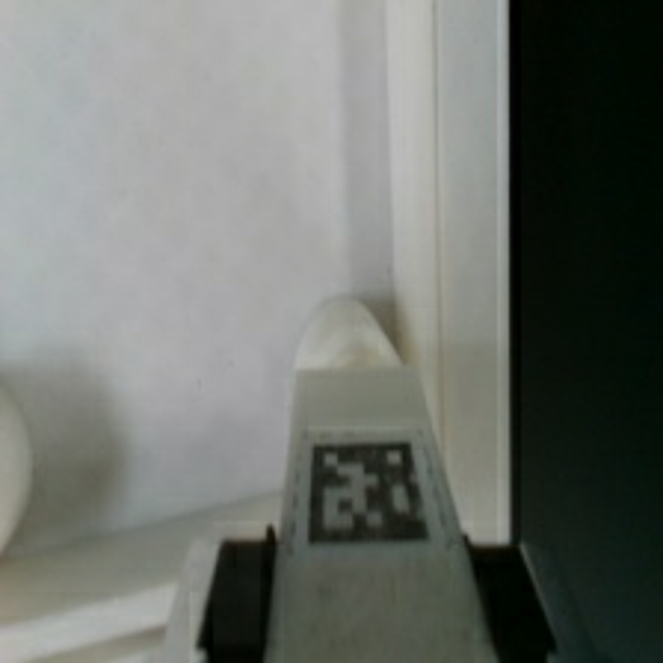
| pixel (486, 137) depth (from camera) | 12.9 centimetres. |
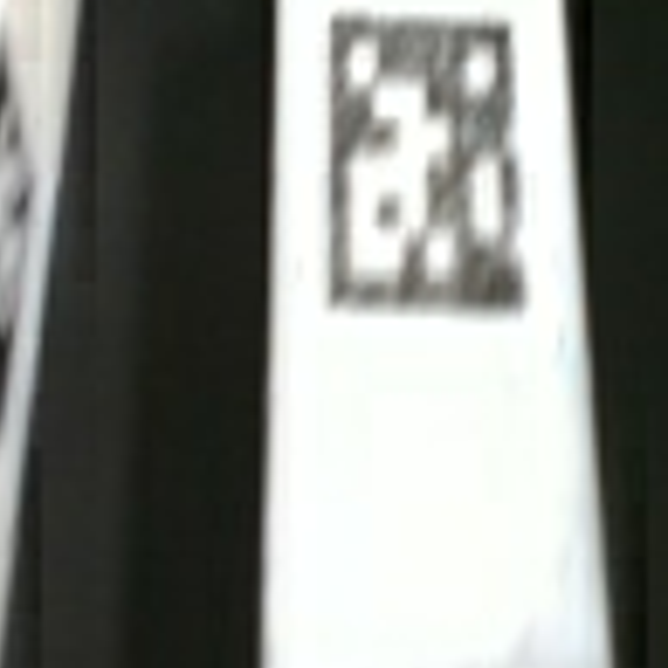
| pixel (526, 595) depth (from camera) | 9.0 centimetres. |
